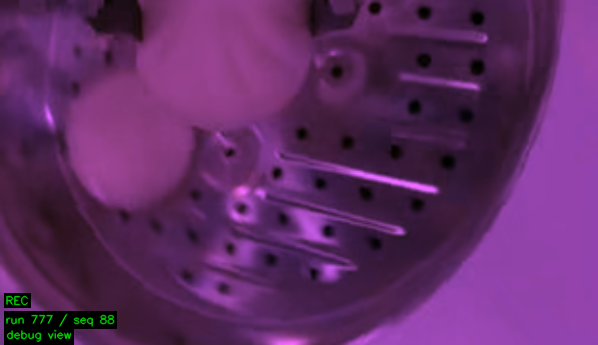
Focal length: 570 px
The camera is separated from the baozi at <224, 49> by 0.22 m.
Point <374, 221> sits 0.29 m from the camera.
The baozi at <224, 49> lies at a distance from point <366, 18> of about 0.10 m.
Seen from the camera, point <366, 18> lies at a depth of 0.29 m.
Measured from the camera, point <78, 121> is 0.31 m away.
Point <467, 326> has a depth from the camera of 0.42 m.
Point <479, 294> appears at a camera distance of 0.42 m.
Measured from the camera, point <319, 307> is 0.29 m away.
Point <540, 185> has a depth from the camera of 0.40 m.
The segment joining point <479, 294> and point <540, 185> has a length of 0.09 m.
